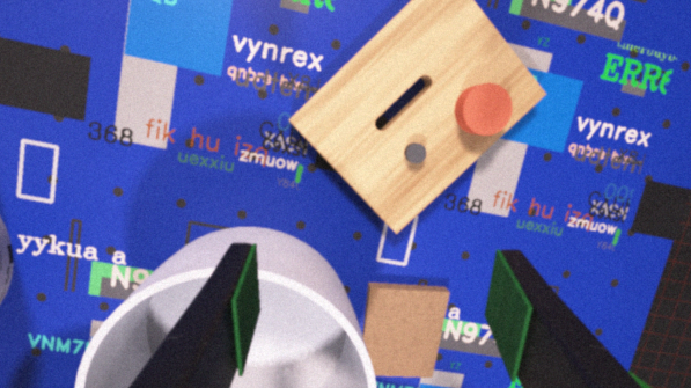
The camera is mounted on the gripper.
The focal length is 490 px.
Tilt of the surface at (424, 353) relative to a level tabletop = 9°
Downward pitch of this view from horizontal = 80°
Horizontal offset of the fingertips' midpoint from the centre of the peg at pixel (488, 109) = 0.082 m
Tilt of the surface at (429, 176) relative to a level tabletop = 0°
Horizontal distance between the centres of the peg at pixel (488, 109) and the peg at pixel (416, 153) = 0.036 m
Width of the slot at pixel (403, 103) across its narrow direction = 0.007 m
